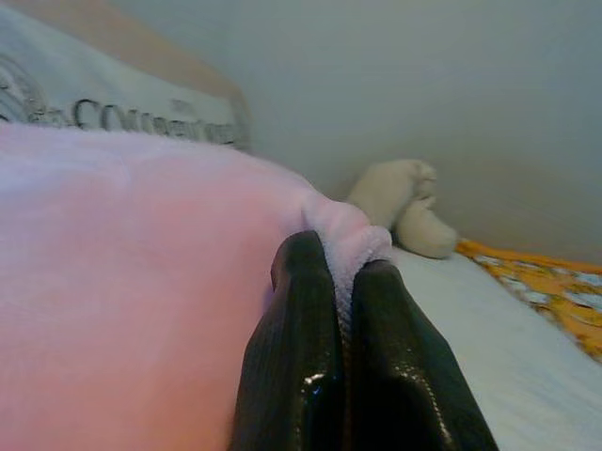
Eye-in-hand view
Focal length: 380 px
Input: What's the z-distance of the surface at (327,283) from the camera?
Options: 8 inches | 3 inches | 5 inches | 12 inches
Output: 3 inches
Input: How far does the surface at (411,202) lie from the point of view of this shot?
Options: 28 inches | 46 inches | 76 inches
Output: 46 inches
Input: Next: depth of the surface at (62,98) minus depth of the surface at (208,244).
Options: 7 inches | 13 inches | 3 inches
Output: 13 inches
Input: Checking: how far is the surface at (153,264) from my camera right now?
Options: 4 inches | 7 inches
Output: 4 inches
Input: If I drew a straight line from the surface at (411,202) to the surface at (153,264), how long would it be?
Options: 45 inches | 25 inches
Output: 45 inches
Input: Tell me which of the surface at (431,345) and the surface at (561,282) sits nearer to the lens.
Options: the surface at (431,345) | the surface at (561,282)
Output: the surface at (431,345)
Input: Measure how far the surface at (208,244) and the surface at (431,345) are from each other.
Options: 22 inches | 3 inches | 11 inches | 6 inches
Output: 3 inches
